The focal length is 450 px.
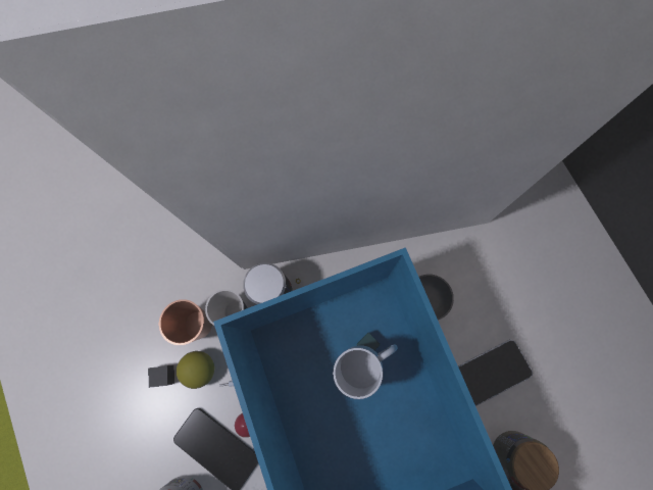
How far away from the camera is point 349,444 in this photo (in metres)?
0.800

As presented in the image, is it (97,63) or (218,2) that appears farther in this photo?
(97,63)

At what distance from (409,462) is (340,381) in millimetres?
209

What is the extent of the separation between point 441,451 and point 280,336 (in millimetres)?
355

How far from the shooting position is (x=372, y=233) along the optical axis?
0.787 meters

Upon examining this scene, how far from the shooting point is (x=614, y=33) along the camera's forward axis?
0.325m

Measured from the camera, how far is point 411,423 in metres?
0.804

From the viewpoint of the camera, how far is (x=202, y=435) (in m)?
0.806

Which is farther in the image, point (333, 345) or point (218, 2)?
point (333, 345)

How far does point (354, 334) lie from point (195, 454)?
1.175ft

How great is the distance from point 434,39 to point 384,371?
649mm

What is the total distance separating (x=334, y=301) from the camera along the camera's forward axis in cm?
85.8

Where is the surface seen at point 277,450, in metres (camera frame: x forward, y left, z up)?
(0.690, 0.077, -0.319)

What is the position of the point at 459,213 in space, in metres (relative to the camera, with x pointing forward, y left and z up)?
(0.768, -0.230, 0.054)

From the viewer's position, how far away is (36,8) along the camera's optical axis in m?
0.233

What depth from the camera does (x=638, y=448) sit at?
0.785 meters

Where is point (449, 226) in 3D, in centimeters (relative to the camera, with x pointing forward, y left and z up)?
(84.6, -23.4, 3.6)

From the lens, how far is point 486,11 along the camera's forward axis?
276 mm

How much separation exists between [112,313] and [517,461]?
76.6 centimetres

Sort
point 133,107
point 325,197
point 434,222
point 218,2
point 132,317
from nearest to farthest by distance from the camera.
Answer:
point 218,2 → point 133,107 → point 325,197 → point 434,222 → point 132,317

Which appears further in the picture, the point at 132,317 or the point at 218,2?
the point at 132,317

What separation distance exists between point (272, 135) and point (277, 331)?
1.769 ft

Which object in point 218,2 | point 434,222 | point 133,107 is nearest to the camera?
point 218,2
